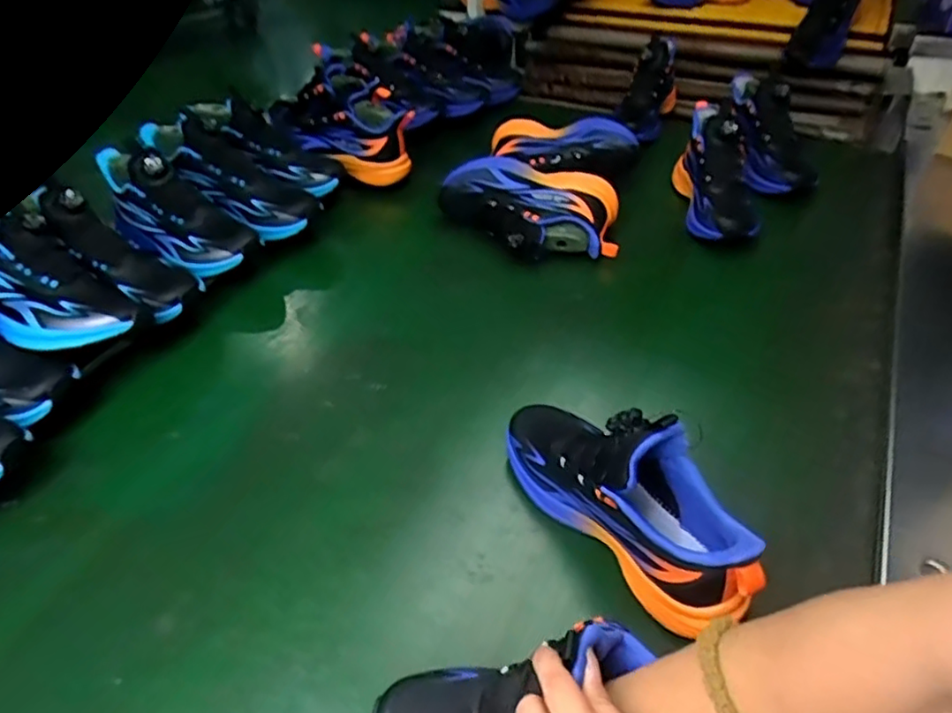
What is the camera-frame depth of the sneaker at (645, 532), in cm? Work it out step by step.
Edge pixels: (524, 406), (743, 616)
True size parallel to the image plane ≈ 23.9 cm
Apparent size = √((743 − 524)² + (616 − 406)²) = 303 px
Focal length ≈ 620 px
Distance from the camera = focal length × true size / apparent size = 620 × 23.9 / 303 = 48.9 cm
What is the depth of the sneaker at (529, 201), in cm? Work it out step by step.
Edge pixels: (439, 190), (612, 224)
True size parallel to the image plane ≈ 24.7 cm
Apparent size = √((612 − 439)² + (224 − 190)²) = 176 px
Distance from the camera = focal length × true size / apparent size = 620 × 24.7 / 176 = 87.0 cm
